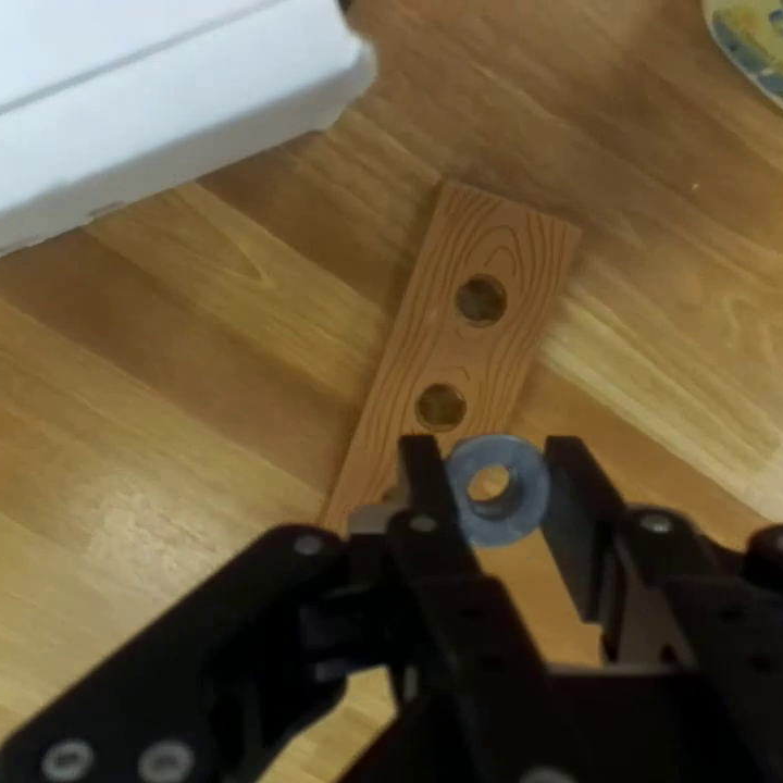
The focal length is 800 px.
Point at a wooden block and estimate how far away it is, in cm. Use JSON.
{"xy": [464, 350], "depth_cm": 21.8}
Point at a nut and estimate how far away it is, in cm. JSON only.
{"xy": [493, 526], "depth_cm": 17.1}
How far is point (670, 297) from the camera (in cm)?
22.6
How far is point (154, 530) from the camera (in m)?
0.23
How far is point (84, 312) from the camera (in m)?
0.21
